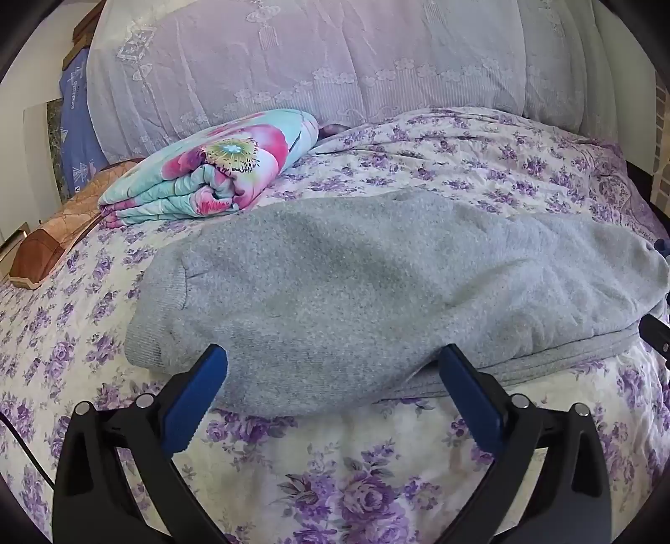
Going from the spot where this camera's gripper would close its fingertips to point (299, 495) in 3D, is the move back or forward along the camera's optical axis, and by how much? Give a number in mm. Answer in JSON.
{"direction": "back", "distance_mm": 33}

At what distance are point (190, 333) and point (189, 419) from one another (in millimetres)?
79

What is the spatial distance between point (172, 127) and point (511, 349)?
0.988 meters

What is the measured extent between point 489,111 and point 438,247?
23.21 inches

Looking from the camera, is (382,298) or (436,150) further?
(436,150)

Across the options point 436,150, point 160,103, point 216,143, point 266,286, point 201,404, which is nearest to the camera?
point 201,404

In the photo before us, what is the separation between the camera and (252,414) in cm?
12.4

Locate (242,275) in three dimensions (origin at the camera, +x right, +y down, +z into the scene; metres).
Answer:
(-0.062, 0.000, 0.171)

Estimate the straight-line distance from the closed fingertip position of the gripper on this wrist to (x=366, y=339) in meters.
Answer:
0.019

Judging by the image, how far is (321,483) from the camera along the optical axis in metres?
0.103

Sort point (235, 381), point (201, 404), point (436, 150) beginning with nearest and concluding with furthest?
point (201, 404) < point (235, 381) < point (436, 150)

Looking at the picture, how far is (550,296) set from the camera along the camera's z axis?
166 millimetres

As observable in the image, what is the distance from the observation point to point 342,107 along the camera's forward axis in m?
0.592

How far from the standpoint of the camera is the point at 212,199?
0.335 m

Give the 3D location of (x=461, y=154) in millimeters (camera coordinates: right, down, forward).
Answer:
(287, -269, 476)

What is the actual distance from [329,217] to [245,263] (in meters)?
0.068

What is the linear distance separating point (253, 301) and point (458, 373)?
0.423ft

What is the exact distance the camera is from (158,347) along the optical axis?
0.426 feet

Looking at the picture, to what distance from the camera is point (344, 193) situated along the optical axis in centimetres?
39.1

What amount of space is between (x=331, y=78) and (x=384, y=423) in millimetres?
729

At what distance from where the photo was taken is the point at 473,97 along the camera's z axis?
0.464 metres

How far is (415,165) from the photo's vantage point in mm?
474

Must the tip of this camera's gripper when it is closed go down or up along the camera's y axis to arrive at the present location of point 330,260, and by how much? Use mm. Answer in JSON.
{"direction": "up", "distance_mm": 45}

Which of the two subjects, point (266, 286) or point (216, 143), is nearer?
point (266, 286)

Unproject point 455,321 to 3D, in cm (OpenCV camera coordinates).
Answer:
(6.8, 2.5, 13.0)

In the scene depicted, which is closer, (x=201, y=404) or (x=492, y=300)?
(x=201, y=404)

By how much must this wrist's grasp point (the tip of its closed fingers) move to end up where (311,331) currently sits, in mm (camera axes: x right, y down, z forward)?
(-11, -4, 9)
